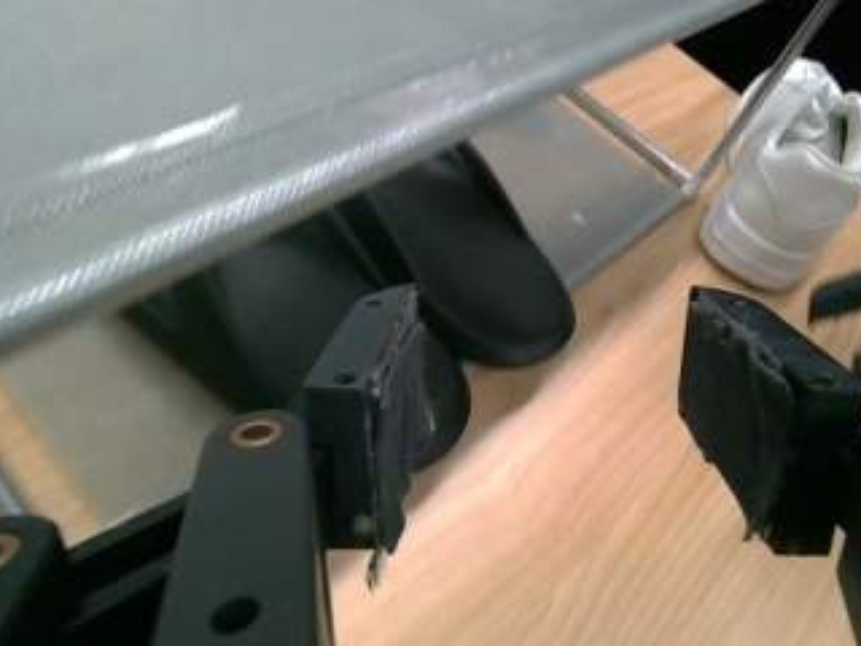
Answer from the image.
### Measure the width of the sneaker seen at (789, 195) from the image.
91 mm

### Give an estimate of the distance between the flip-flop seen at (434, 224) and the sneaker seen at (789, 195).
228 mm

